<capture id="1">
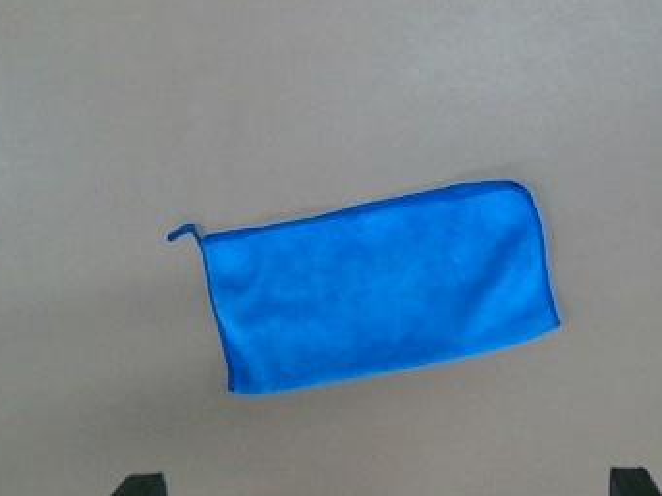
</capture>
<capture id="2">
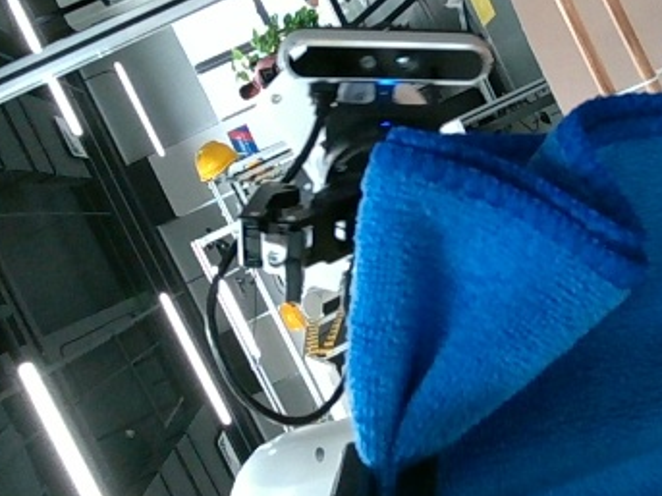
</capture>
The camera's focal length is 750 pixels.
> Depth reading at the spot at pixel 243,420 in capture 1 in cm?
70.2 cm.
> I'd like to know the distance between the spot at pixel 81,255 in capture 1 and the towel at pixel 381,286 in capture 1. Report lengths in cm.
Roughly 26.6 cm.
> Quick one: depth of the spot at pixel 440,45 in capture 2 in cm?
Its depth is about 36.9 cm.
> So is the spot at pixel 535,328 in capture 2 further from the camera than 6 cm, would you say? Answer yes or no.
yes
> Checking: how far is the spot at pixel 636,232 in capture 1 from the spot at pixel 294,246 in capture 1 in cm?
About 29.9 cm, straight-line.
